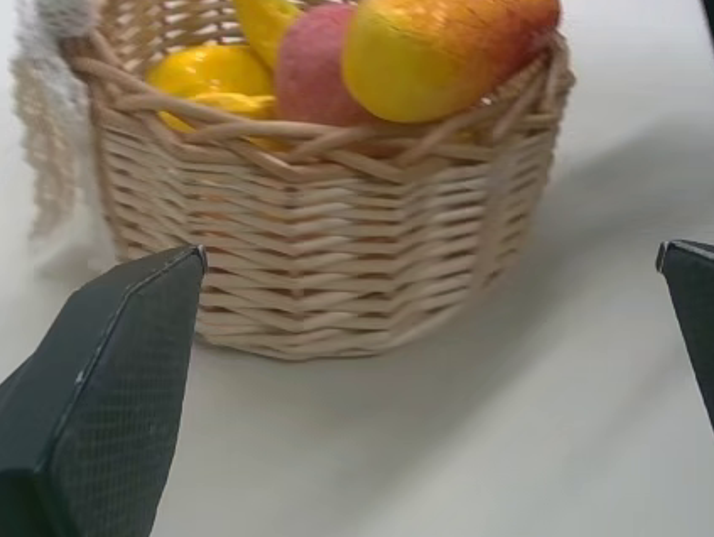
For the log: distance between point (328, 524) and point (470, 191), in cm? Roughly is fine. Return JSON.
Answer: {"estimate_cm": 11}
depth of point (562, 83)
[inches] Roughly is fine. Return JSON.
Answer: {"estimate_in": 9}
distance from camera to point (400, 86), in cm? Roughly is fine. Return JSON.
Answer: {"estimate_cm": 20}
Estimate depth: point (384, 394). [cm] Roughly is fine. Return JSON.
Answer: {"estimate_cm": 24}
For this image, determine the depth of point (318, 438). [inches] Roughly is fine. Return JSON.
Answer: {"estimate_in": 9}
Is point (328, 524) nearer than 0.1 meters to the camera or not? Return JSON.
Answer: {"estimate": false}
